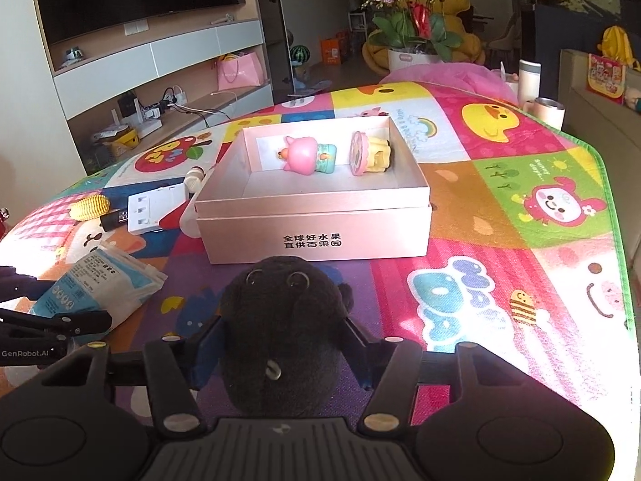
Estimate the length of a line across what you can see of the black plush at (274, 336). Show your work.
Actual size ≈ 4.0 cm
Opposite edges: (226, 336), (334, 336)
Size in the image = 334 - 226 = 108 px
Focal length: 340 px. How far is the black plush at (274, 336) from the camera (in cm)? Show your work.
Depth = focal length * actual size / size in the image = 340 * 4.0 / 108 = 12.6 cm
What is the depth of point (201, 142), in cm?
58.7
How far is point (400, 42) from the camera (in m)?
1.110
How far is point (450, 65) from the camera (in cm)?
73.7
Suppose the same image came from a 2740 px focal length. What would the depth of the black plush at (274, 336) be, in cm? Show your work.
Depth = focal length * actual size / size in the image = 2740 * 4.0 / 108 = 101.5 cm
